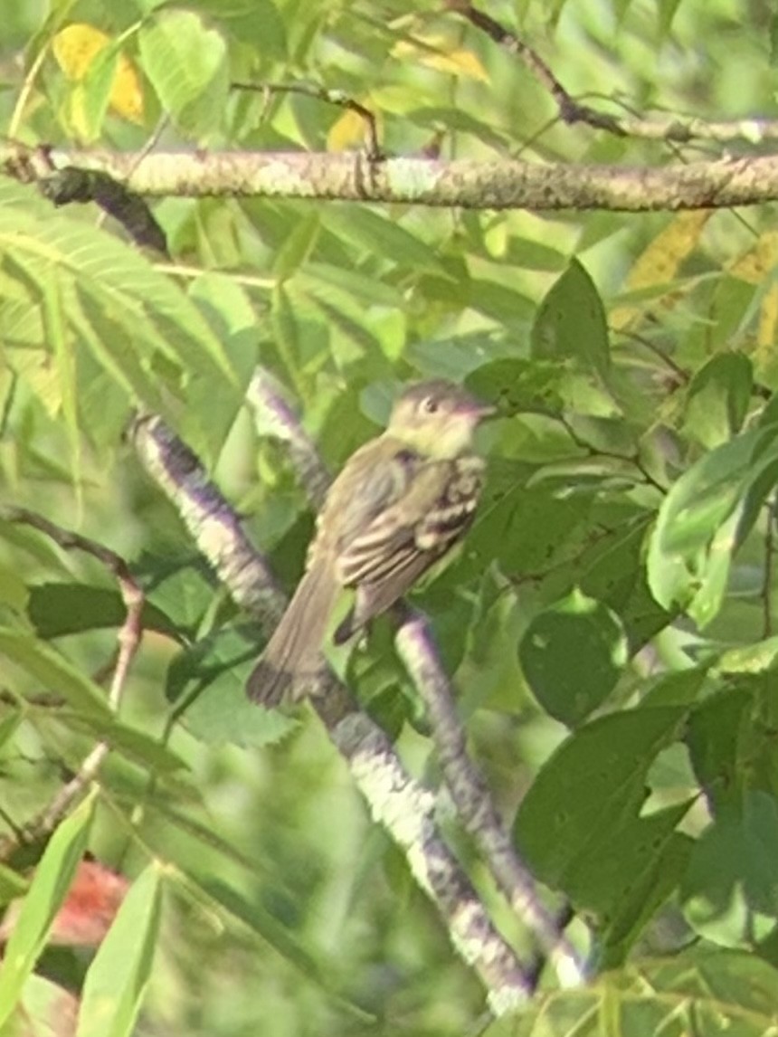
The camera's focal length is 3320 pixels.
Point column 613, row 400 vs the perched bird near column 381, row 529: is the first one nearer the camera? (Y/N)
Y.

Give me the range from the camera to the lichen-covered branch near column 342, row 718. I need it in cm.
The depth is 110.6cm.

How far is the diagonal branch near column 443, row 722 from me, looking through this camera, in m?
Depth: 1.054m.

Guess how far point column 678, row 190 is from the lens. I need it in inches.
Close to 39.6in.

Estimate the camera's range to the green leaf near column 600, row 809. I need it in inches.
Somewhere near 39.3in.

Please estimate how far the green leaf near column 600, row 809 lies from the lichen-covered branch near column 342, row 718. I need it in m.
Straight line: 0.135m.

